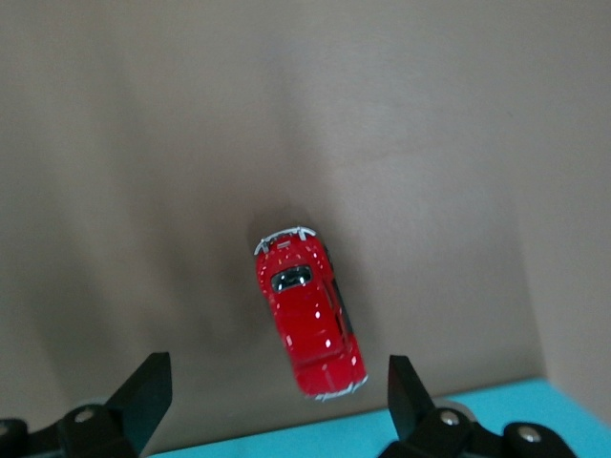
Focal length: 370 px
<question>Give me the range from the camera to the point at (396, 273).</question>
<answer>23.9 centimeters</answer>
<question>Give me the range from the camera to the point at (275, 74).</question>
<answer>21.9 centimeters</answer>
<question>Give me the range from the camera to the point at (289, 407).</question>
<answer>25.7 centimeters</answer>
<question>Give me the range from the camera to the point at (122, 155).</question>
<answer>22.9 centimeters</answer>
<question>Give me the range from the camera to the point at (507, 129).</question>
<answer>22.2 centimeters</answer>
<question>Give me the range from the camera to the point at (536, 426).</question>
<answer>9.7 centimeters</answer>
